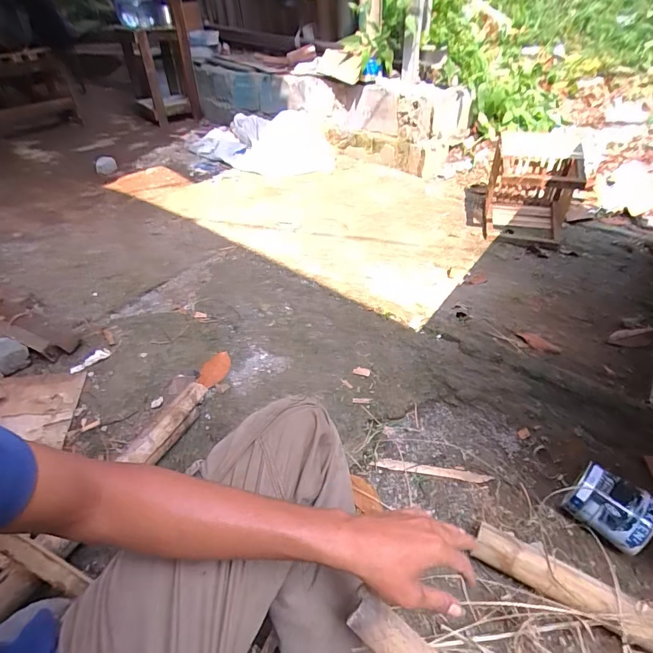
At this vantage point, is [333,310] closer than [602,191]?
Yes

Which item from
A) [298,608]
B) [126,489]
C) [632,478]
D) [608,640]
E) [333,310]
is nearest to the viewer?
[126,489]

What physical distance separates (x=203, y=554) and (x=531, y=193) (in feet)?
6.147

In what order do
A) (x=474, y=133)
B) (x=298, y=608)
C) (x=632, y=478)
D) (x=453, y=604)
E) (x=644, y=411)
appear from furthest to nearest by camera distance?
1. (x=474, y=133)
2. (x=644, y=411)
3. (x=632, y=478)
4. (x=298, y=608)
5. (x=453, y=604)

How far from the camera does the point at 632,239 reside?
151.8 centimetres

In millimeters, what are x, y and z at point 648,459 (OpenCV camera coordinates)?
(693, 286, 848)

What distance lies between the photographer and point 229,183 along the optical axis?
1.985 meters

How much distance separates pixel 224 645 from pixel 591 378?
1022mm

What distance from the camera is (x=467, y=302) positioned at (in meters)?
1.275

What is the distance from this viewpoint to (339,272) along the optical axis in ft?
4.582

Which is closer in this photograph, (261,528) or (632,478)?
(261,528)

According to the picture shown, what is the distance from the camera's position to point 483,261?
1.431m

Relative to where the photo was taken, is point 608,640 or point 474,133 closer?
point 608,640

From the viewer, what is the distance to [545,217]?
1.612 meters

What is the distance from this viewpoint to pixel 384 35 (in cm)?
202.5

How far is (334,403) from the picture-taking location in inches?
38.78

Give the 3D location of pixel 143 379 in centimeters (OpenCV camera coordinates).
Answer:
(-48.7, 14.1, 104.9)

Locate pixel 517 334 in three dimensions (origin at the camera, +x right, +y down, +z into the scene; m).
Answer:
(0.555, 0.024, 1.143)

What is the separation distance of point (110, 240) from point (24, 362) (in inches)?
26.12

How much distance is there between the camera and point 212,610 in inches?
14.51

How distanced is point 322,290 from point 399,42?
1.553 metres

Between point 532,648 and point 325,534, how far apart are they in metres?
0.523

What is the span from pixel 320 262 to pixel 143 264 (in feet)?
2.129
